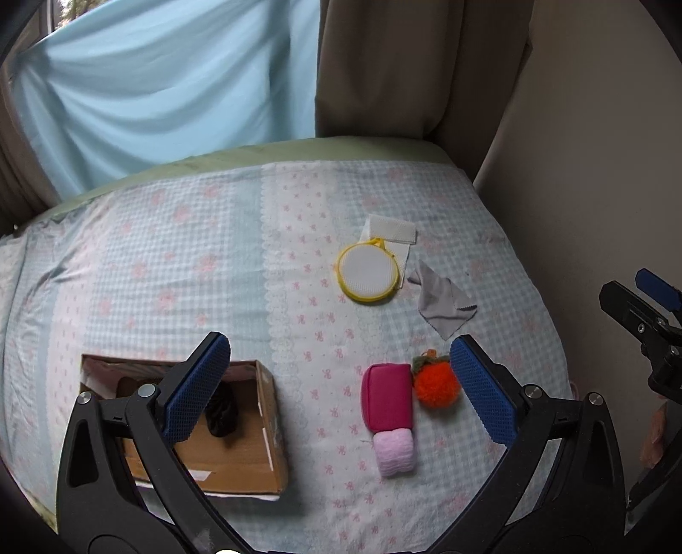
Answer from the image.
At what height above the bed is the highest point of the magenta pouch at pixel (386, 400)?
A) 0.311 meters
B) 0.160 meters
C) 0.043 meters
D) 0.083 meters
C
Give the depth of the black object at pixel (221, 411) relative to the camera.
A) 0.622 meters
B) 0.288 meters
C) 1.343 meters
B
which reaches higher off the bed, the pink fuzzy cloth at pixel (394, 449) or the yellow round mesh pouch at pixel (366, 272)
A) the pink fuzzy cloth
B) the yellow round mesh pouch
A
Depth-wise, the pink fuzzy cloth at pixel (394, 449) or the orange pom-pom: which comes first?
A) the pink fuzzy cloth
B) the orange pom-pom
A
